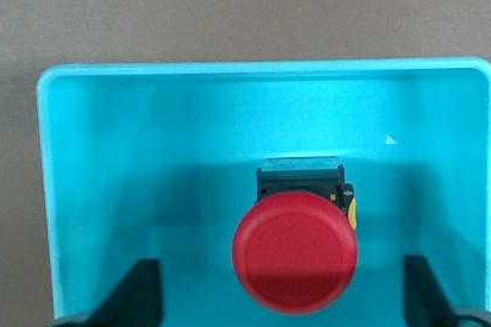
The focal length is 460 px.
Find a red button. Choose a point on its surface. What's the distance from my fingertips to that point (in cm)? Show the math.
Where the fingertips would meet: pixel (283, 272), depth ≈ 16.4 cm
Red button: pixel (294, 244), depth ≈ 14.9 cm
Ahead = object depth - fingertip depth = 14.9 - 16.4 = -1.5 cm
Right of the fingertips ≈ 0.4 cm
Down from the fingertips ≈ -1.5 cm
Straight-line distance = √(ahead² + right² + down²) = √((-1.5)² + 0.4² + (-1.5)²) = 2.2 cm
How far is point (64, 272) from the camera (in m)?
0.15
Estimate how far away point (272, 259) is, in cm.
14.9
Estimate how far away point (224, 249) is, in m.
0.23
